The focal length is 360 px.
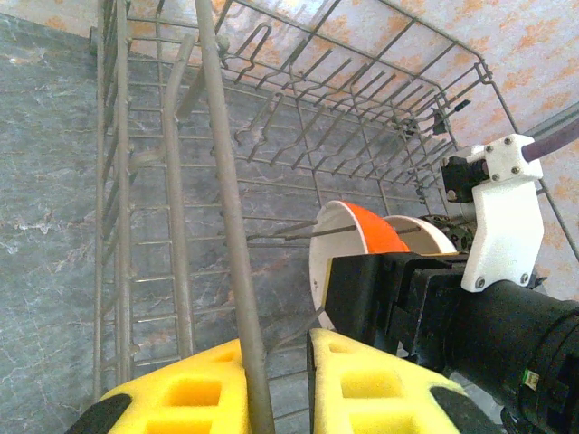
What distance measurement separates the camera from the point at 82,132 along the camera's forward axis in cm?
32.2

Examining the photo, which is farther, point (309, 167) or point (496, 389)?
point (309, 167)

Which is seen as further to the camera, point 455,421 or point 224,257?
point 224,257

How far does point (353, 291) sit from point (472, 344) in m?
0.066

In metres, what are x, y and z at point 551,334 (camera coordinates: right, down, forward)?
(0.109, 0.047, 0.144)

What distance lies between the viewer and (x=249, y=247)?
1.188 feet

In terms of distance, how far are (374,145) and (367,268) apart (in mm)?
400

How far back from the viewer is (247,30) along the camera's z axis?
1.340 ft

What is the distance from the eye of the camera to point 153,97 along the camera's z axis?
37.7 centimetres

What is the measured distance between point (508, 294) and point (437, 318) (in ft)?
0.113

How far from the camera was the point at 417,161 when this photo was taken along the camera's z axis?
0.603 meters

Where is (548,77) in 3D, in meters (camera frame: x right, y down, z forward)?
(0.446, -0.238, 0.597)

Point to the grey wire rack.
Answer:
(231, 226)

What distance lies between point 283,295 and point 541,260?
2.150ft

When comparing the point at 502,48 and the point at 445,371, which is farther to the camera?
the point at 502,48

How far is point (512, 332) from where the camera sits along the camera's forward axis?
0.504ft

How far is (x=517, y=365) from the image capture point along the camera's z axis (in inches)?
5.80

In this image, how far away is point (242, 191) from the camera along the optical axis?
0.390m
